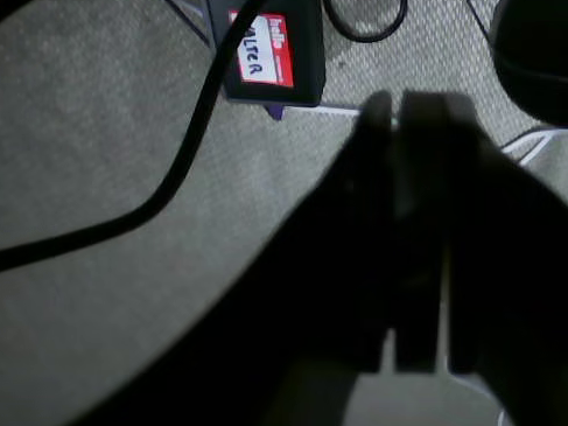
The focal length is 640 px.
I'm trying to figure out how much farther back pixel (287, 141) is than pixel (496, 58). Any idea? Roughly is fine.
~155 mm
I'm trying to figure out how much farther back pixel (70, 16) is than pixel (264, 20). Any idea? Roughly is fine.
~135 mm
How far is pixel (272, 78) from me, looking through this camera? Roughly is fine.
~605 mm
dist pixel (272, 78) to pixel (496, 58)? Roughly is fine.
~220 mm
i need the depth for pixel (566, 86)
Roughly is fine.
~611 mm
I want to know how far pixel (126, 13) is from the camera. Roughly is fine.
~686 mm
